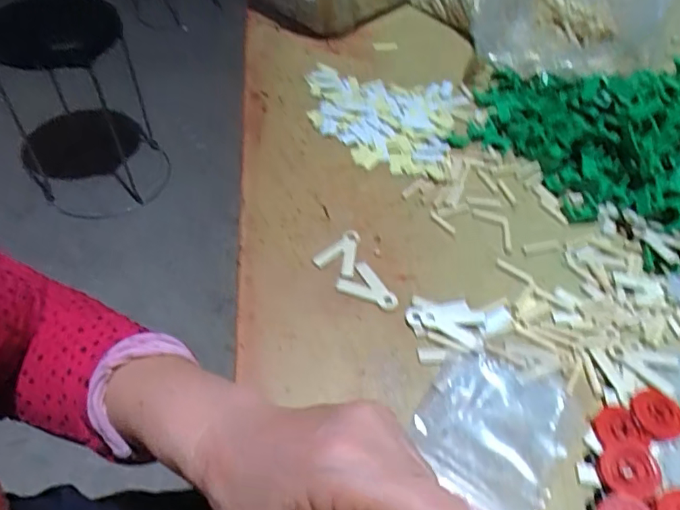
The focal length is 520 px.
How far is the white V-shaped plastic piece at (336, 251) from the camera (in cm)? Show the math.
Edges: (312, 258), (355, 258)
Actual span ≈ 3.3 cm
Span in pixels = 355 − 312 = 43 px
Distance = focal length × actual span / span in pixels = 520 × 3.3 / 43 = 39.9 cm
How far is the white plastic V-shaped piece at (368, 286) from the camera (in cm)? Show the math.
Edges: (355, 264), (395, 309)
Actual span ≈ 4.4 cm
Span in pixels = √((395 − 355)² + (309 − 264)²) = 60 px
Distance = focal length × actual span / span in pixels = 520 × 4.4 / 60 = 38.1 cm
